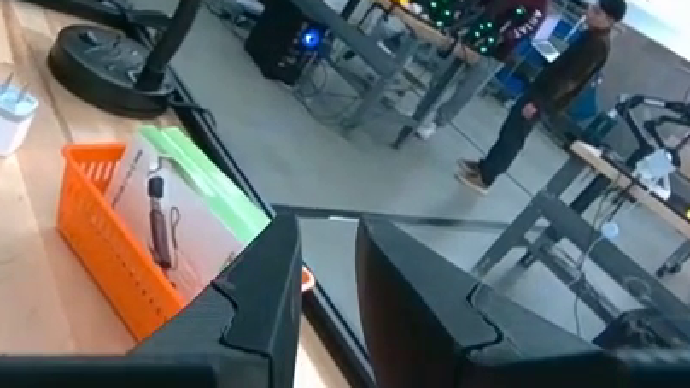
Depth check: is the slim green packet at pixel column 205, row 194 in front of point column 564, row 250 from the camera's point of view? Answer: yes
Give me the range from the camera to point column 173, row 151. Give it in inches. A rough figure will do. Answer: 13 inches
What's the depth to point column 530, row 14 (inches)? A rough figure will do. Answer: 140 inches
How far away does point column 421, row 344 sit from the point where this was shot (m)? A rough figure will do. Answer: 0.07 meters
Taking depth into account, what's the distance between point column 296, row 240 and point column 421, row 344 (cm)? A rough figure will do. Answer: 3 centimeters
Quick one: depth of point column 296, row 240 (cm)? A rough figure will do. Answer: 9 centimeters
